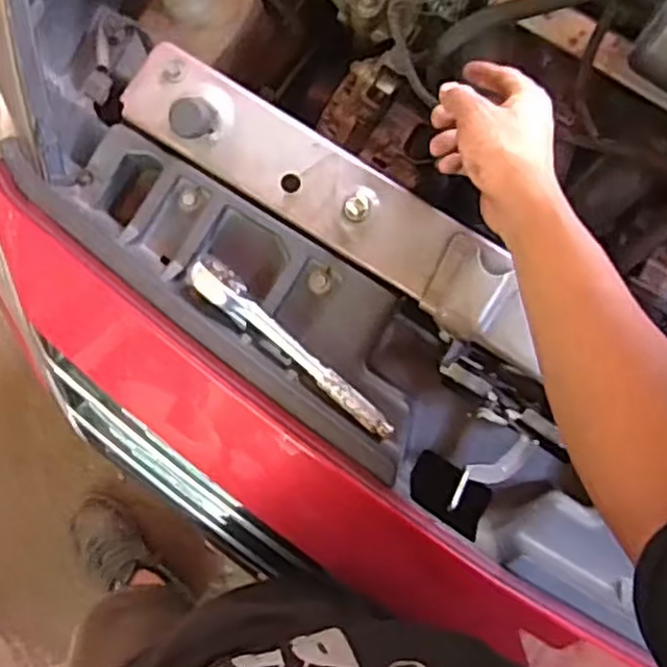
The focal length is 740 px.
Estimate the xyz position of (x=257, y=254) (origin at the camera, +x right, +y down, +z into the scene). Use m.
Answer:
(-0.060, -0.063, 0.593)

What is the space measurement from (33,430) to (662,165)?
1.08 meters

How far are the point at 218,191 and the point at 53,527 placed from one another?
3.014 feet

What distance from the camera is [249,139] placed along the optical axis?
0.58m

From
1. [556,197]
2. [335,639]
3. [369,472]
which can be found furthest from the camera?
[369,472]

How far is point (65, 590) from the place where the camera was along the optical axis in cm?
127.7

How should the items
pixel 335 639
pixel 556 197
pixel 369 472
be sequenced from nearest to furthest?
pixel 335 639, pixel 556 197, pixel 369 472

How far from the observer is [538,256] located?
46.6cm

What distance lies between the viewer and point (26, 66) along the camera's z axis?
0.57 m

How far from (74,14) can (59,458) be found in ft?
2.80

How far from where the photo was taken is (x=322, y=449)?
56.2 centimetres

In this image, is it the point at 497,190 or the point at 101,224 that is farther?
the point at 101,224

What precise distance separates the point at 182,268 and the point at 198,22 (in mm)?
299

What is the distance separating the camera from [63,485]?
1.29 m

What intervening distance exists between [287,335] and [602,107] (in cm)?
37.6

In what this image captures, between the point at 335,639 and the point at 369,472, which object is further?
the point at 369,472

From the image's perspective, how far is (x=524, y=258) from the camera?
47.8cm

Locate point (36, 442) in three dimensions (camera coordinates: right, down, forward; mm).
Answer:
(-509, 187, 1279)

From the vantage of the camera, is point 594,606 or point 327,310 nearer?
point 594,606

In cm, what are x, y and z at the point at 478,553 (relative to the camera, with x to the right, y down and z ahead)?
(10.4, 15.8, 54.0)

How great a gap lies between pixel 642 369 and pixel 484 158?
0.17 m

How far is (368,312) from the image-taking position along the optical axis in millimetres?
580

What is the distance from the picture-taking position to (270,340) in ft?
1.87
